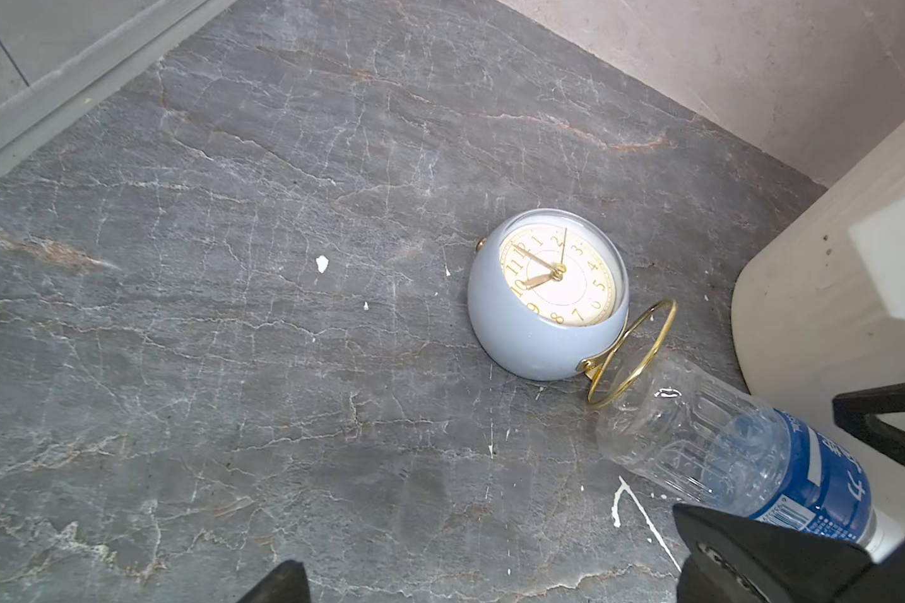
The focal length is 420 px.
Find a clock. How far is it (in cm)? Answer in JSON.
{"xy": [549, 273], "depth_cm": 22.1}
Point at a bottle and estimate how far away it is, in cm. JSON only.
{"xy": [738, 459], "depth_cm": 20.0}
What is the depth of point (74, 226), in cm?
20.7
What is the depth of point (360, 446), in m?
0.204
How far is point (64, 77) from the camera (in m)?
0.285
